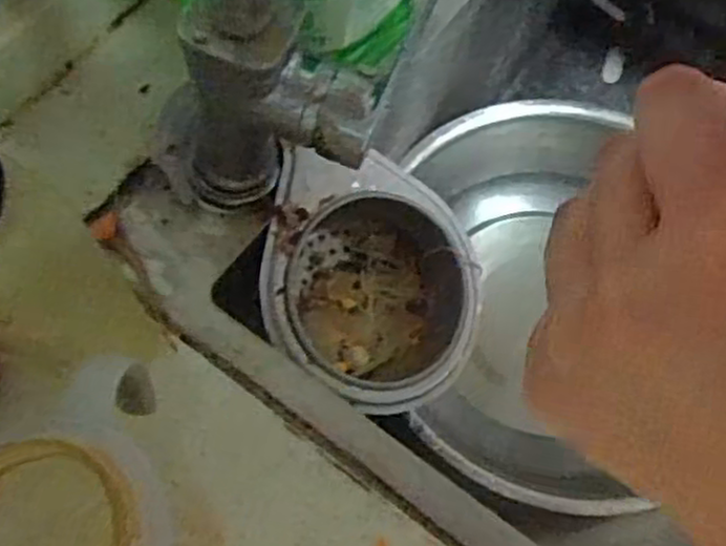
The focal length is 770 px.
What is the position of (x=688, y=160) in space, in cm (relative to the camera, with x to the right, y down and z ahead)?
(6.5, -2.3, 15.3)

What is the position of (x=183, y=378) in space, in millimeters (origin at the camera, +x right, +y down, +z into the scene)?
(-86, 50, 366)

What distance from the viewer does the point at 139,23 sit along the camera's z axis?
445 millimetres

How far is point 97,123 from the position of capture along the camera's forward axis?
41.9cm

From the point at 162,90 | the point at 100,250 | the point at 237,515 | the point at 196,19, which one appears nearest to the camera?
the point at 196,19

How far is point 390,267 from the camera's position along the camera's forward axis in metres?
0.48

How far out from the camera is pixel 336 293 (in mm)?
466

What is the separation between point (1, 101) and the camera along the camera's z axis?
41.0 centimetres

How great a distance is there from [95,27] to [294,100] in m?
0.16

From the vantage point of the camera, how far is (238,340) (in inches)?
15.08

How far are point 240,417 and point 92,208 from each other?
134 mm

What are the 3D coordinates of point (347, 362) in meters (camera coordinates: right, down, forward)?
(-0.009, 0.053, 0.459)

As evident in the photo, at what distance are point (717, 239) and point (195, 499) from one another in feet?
0.89

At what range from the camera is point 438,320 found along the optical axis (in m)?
0.48

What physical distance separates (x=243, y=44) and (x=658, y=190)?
8.01 inches

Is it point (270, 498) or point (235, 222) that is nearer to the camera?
point (270, 498)

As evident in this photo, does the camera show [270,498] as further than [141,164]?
No

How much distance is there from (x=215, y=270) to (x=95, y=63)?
140mm

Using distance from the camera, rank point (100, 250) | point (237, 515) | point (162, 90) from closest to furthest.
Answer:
point (237, 515) → point (100, 250) → point (162, 90)

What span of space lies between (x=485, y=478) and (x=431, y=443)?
0.127 feet

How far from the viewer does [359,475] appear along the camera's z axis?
14.04 inches

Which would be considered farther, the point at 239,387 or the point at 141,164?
the point at 141,164

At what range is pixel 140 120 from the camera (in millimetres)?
422
